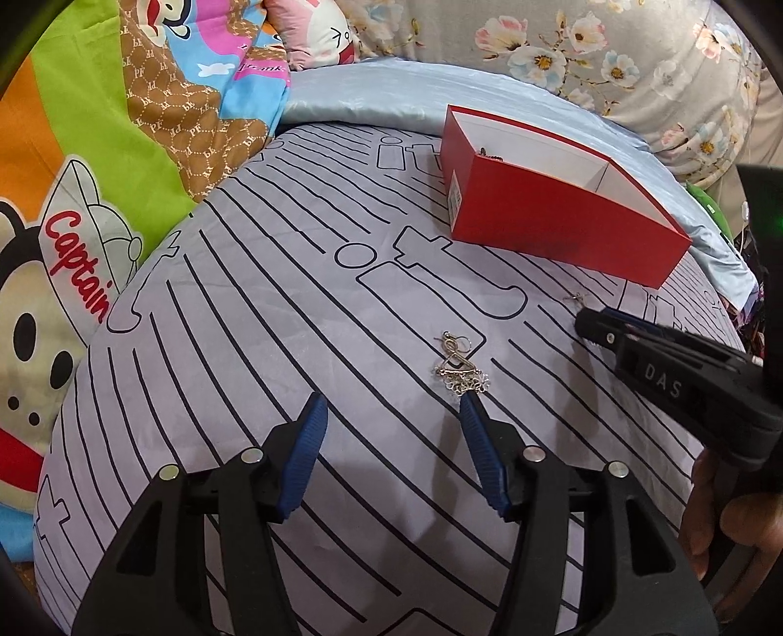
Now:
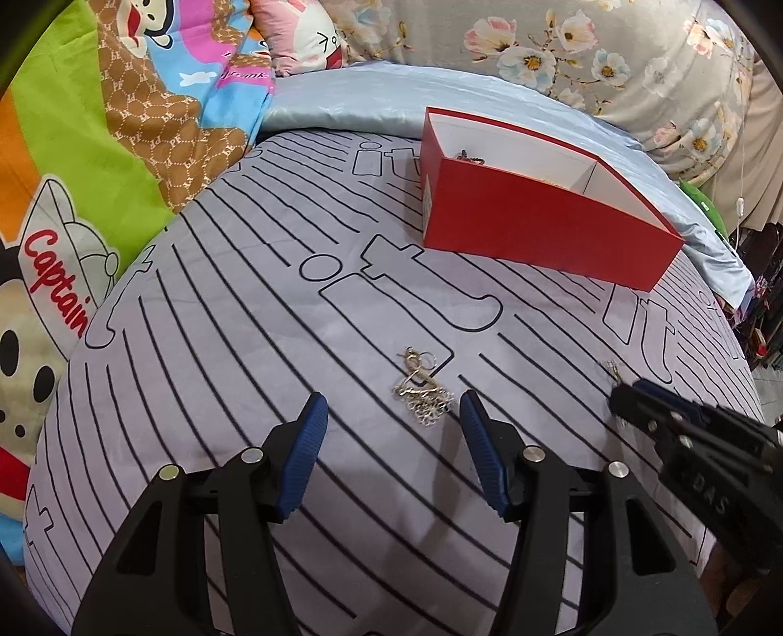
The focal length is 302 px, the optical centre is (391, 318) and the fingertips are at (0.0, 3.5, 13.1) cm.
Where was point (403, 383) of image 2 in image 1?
[442, 364]
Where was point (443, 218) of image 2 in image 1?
[469, 212]
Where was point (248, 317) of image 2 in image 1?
[286, 301]
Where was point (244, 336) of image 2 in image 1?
[283, 319]
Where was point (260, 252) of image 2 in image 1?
[293, 239]
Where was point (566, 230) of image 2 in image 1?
[583, 227]
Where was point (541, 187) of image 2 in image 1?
[557, 184]
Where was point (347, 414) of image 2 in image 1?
[391, 394]
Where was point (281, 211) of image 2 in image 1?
[311, 200]
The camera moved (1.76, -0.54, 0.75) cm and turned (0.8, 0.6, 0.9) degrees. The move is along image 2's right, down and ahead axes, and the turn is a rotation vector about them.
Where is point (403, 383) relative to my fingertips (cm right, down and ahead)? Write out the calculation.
Match in image 1: (442, 364)
Lens distortion: small
With the camera's turn undone = (442, 364) rotated by (-0.8, -0.6, -0.9) degrees = (440, 367)
Disparity in x = 440 - 403 = 37 px
Pixels from centre = 440 - 391 = 49 px
Depth = (focal length × move right - pixels from centre × move ahead) / disparity = (302 × 1.76 - 49 × 0.75) / 37 = (531.52 - 36.75) / 37 = 494.77 / 37 = 13.4 cm
Right of the camera = (x - centre x) × depth / focal length = (403 - 391) × 13.4 / 302 = 0.5 cm
Down from the camera = (y - centre y) × depth / focal length = (383 - 318) × 13.4 / 302 = 2.9 cm
Offset = (right, down, depth) - fingertips = (0.5, 2.9, 13.4) - (0.0, 3.5, 13.1) = (0.5, -0.6, 0.3) cm
Is that point where the fingertips would close? yes
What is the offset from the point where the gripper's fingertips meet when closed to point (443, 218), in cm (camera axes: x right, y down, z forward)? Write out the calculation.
Match in image 1: (469, 212)
Lens distortion: too large to triangulate
Estimated depth ≈ 18.0 cm
Right of the camera ≈ 3.2 cm
Down from the camera ≈ -6.2 cm
Offset = (right, down, depth) - fingertips = (3.2, -6.2, 18.0) - (0.0, 3.5, 13.1) = (3.2, -9.7, 4.9) cm
Is that point where the fingertips would close? no
